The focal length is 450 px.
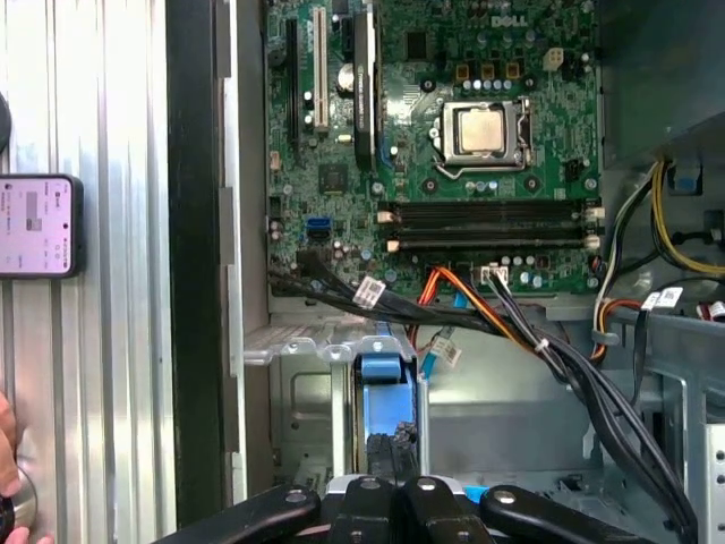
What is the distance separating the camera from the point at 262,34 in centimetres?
33.1

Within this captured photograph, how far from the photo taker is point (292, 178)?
334 mm

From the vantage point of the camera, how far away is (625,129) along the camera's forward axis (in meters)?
0.311

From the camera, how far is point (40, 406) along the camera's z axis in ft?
1.165

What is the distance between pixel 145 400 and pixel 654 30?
0.442 meters

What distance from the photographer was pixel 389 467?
14.7 cm

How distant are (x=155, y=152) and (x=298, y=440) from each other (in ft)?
0.829

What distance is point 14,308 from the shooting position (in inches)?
13.98

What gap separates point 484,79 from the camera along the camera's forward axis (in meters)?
0.329

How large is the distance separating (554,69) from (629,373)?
0.730 feet

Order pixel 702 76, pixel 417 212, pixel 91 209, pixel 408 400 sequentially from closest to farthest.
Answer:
pixel 408 400 → pixel 702 76 → pixel 417 212 → pixel 91 209

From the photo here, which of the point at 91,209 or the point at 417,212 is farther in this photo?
the point at 91,209

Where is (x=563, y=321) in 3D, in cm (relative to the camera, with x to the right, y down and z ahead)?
(15.5, 3.4, 34.4)

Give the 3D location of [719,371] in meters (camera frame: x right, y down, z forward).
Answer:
(0.177, 0.047, 0.220)

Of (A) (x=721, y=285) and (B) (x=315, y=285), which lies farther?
(A) (x=721, y=285)

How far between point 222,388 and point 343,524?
0.325 feet

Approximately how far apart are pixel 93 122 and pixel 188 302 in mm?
264

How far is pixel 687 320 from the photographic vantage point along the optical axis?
9.27 inches

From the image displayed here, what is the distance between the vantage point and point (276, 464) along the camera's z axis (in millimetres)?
346

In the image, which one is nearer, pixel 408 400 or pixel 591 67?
pixel 408 400

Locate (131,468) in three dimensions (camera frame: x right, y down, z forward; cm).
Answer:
(-18.5, 15.3, 35.6)

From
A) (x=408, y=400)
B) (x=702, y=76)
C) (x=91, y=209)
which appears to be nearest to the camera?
(x=408, y=400)

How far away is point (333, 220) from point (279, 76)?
11.6cm
